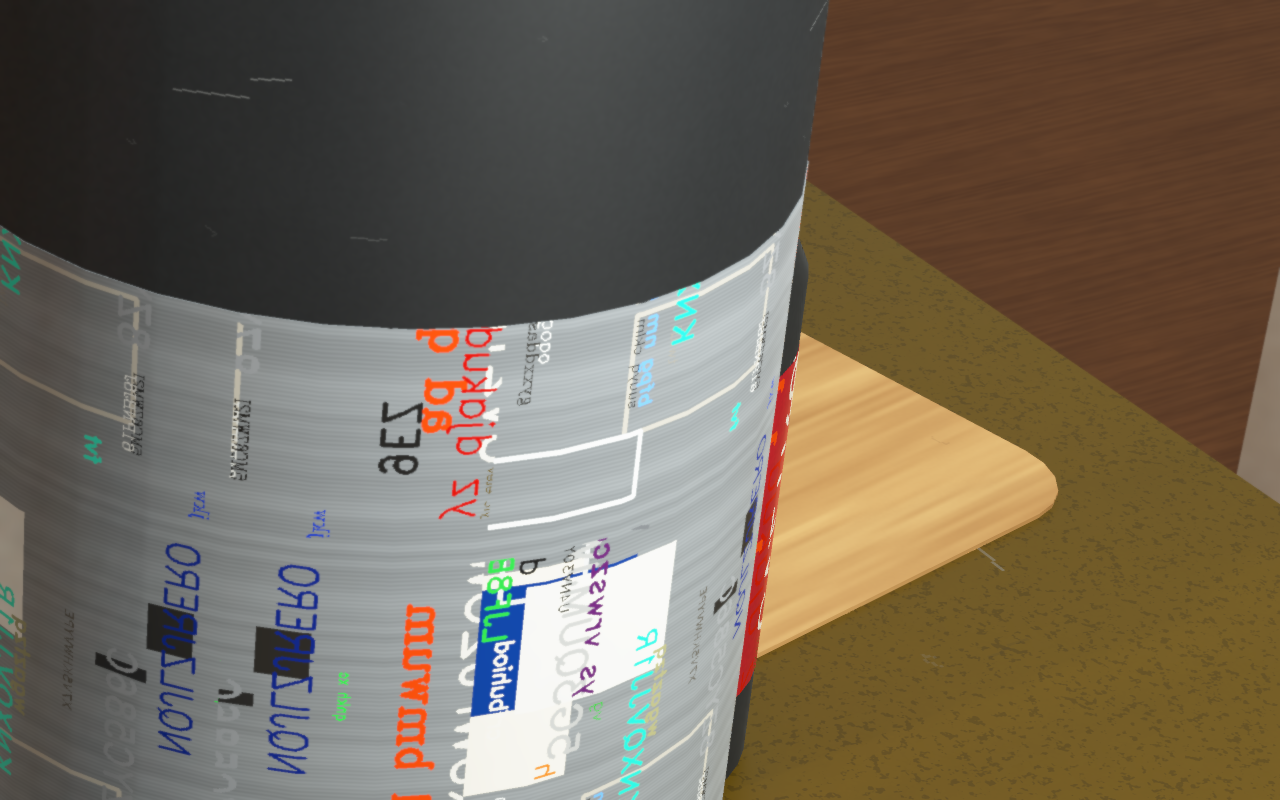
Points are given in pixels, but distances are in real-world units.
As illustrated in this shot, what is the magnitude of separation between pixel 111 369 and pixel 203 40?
0.116ft

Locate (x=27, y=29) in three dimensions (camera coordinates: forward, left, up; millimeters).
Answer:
(317, 54, 33)

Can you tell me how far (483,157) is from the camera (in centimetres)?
31.3

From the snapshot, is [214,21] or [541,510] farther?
[541,510]

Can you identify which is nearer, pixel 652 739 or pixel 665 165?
pixel 665 165

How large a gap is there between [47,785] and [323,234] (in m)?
0.07

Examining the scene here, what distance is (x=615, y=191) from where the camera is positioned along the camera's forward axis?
321mm

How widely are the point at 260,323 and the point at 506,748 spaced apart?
53 mm

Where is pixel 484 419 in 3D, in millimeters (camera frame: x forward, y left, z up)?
(326, 14, -2)

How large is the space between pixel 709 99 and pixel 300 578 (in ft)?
0.19

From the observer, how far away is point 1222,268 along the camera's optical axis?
7.375 ft

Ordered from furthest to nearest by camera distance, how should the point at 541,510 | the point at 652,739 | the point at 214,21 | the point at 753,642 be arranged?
the point at 753,642
the point at 652,739
the point at 541,510
the point at 214,21

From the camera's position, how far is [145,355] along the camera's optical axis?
32.5 cm

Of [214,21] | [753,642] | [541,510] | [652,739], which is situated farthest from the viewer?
[753,642]

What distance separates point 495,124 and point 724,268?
3.4 centimetres

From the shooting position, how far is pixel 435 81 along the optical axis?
0.31m

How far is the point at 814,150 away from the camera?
92.15 inches

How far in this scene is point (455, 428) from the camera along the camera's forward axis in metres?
0.33

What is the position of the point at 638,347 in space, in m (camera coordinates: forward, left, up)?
(0.331, 0.000, 0.005)

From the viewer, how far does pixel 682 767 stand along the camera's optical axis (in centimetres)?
36.7

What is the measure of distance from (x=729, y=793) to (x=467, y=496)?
21.0 cm

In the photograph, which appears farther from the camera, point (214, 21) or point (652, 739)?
point (652, 739)

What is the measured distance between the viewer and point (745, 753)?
0.54 meters
